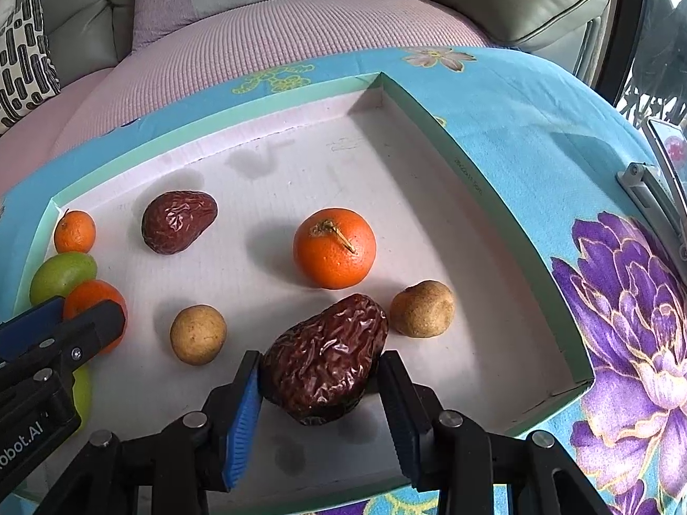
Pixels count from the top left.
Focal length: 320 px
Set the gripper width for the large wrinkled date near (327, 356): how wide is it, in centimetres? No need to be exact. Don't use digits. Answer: three centimetres
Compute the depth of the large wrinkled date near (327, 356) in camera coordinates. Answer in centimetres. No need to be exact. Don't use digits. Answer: ten centimetres
